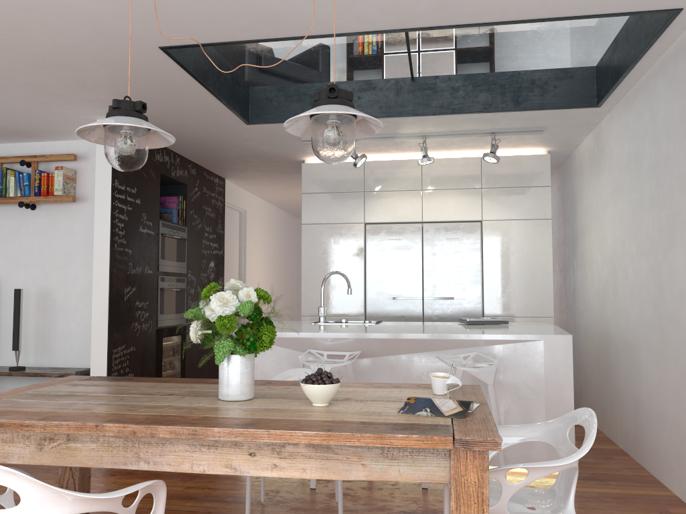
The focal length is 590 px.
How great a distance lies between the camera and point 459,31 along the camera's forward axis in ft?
12.5

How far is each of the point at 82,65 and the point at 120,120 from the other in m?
1.71

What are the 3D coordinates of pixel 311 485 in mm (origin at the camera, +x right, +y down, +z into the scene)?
(-180, 1322, 3432)

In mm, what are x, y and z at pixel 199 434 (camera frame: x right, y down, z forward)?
(-417, 516, 1723)

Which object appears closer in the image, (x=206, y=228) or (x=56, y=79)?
(x=56, y=79)

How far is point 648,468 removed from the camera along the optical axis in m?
3.76

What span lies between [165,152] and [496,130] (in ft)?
9.85

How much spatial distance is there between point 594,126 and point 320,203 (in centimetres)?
257

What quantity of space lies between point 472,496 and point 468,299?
162 inches

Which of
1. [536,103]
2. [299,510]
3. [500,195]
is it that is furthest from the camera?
[500,195]

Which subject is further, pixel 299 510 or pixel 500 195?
pixel 500 195

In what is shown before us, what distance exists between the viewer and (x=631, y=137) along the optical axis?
402 centimetres

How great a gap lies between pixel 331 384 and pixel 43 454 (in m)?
0.93

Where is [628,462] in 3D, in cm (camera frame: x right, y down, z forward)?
(191, 137, 397)

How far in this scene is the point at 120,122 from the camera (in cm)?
219

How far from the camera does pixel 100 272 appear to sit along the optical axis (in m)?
4.62

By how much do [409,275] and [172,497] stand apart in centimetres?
315

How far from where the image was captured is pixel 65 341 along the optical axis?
522 cm

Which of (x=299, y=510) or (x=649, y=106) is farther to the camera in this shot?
(x=649, y=106)

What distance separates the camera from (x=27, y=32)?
3141 mm

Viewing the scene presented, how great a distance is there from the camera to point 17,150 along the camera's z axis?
17.8 ft

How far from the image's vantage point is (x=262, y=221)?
861 cm

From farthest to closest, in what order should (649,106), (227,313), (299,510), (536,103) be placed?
(536,103) > (649,106) > (299,510) > (227,313)
